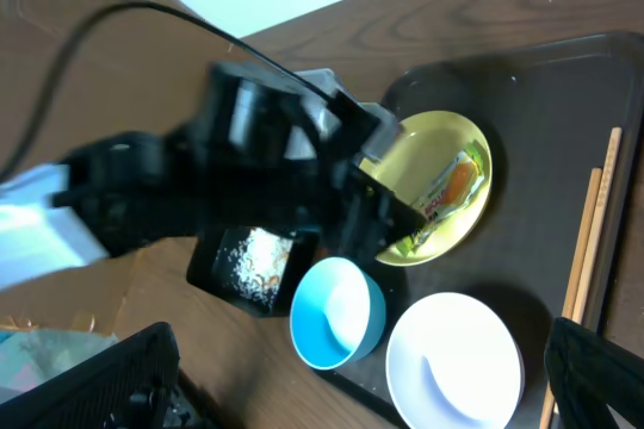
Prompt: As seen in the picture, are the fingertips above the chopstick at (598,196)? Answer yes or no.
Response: No.

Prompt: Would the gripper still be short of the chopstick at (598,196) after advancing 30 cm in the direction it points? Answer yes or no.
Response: No.

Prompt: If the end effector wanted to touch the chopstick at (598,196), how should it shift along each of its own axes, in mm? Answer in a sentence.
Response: Using the gripper's own axes, the move from the fingertips to the chopstick at (598,196) is 200 mm right, 49 mm down and 225 mm forward.

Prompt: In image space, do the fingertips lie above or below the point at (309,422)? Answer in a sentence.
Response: The fingertips appear above the point at (309,422) in the photo.

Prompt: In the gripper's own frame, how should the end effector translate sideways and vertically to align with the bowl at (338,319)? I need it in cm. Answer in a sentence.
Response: To line the gripper up with the bowl at (338,319) in its own frame, it should move 2.1 cm left and 23.6 cm down.

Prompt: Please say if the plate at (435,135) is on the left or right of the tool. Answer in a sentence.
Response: To bring the tool in line with the plate at (435,135), nudge it right.

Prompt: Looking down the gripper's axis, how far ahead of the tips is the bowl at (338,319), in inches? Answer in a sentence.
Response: Along the gripper's pointing direction, the bowl at (338,319) lies ahead of the fingertips by 11.6 in.

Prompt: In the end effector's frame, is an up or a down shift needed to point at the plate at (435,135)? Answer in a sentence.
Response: To aim directly at the plate at (435,135), the end effector must shift, in its own frame, down.

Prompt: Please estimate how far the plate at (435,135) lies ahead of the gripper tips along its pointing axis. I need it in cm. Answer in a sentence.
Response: The along-axis distance from the fingertips to the plate at (435,135) works out to 37.5 cm.

